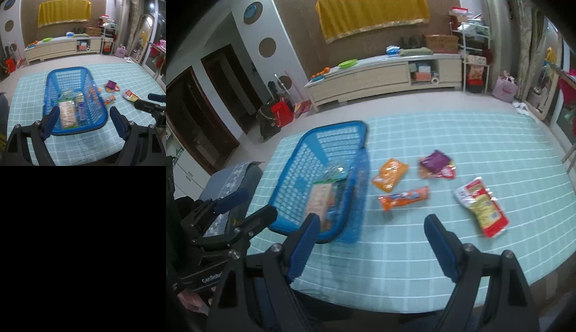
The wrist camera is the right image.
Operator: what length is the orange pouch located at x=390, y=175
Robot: Approximately 8.6 cm.
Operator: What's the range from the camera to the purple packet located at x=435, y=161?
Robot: Its depth is about 35.2 cm.
